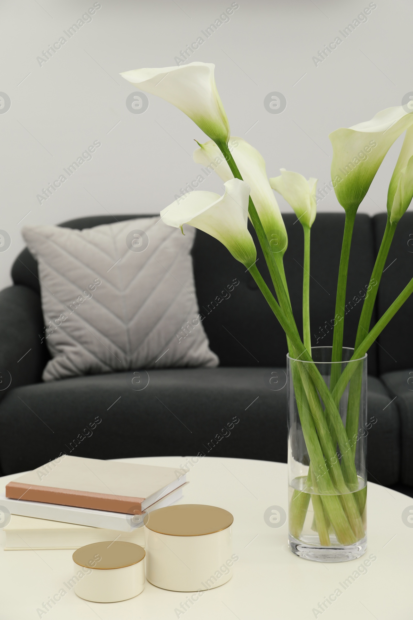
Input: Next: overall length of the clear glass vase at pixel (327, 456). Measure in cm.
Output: 26.4
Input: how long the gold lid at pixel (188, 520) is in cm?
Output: 10.9
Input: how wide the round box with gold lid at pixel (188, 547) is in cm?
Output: 10.4
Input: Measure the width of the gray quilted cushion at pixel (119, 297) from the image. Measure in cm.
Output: 43.9
